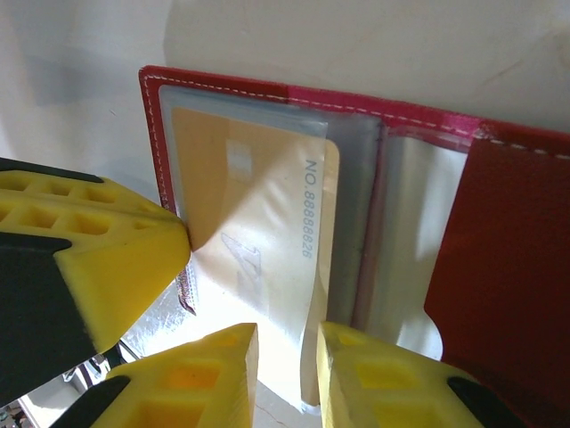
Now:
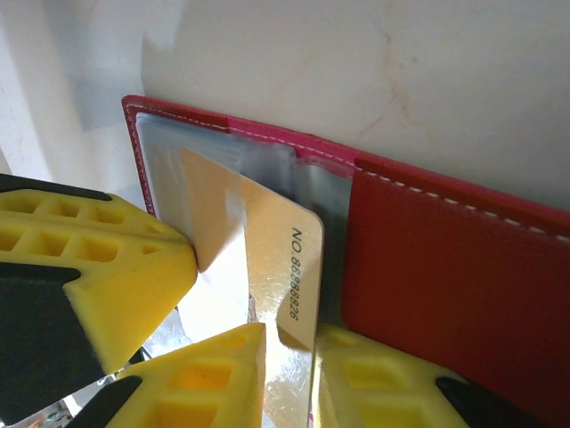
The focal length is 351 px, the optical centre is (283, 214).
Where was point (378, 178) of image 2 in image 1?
[506, 147]
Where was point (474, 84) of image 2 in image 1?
out of view
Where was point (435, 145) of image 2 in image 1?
out of view
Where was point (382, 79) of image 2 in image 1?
[526, 33]
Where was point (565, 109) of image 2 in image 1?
out of view
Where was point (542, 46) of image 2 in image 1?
out of view
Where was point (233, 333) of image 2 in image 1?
on the gripper
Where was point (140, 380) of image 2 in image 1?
on the gripper
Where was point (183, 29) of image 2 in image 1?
out of view
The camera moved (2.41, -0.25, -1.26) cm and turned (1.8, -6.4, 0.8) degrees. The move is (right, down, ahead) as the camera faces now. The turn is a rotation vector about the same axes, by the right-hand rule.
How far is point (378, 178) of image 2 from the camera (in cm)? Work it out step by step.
Match in image 1: (506, 147)
Lens distortion: small
With the camera's turn undone = (506, 147) rotated by (-1.8, 6.4, -0.8) degrees = (563, 150)
Disparity in x = 563 - 378 = 185 px
Pixels from centre = 563 - 283 = 280 px
Depth = (focal length * move right - pixels from centre * move ahead) / disparity = (351 * 2.41 - 280 * (-1.26)) / 185 = (845.91 - (-352.8)) / 185 = 1198.71 / 185 = 6.5 cm
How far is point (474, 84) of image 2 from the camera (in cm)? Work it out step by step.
Match in image 1: out of view, so can't triangulate
Depth ≈ 5.1 cm
